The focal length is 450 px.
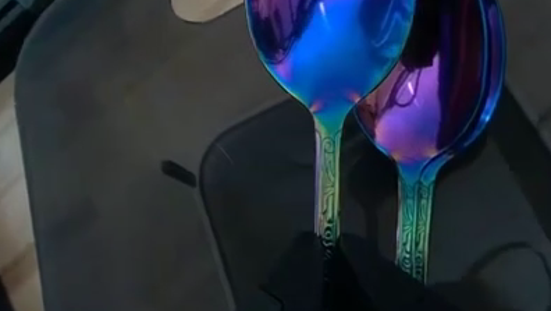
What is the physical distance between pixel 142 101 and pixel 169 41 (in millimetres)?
32

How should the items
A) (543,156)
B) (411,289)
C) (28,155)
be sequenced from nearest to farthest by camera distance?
(411,289) < (543,156) < (28,155)

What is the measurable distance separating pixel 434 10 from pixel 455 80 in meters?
0.020

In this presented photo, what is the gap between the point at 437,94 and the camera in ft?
0.409

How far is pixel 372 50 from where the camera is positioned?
107mm

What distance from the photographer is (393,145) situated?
13.0 centimetres

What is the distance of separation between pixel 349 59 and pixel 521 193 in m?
0.082

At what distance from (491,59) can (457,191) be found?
4.9 cm

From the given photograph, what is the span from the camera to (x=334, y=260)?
94mm

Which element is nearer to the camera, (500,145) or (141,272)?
(500,145)

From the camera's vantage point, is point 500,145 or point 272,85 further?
point 272,85

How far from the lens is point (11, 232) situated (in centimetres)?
21.0

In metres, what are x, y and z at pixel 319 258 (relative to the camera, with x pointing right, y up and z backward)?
(0.009, -0.020, -0.088)

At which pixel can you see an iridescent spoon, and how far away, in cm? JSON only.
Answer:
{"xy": [331, 10], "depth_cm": 10.6}

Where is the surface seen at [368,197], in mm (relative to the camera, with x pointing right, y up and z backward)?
(33, -15, -159)

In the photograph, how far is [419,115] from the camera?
0.127 m

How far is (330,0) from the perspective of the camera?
0.106 m

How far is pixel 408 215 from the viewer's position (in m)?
0.132
